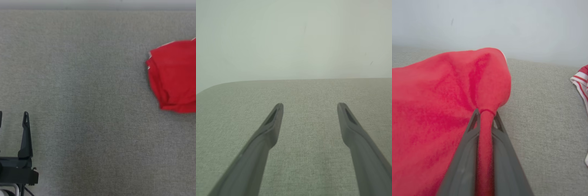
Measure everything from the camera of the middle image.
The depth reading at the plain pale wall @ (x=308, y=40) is 50 cm.
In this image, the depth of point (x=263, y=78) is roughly 59 cm.
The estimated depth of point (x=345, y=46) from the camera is 49 cm.
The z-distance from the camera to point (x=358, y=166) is 6 cm.
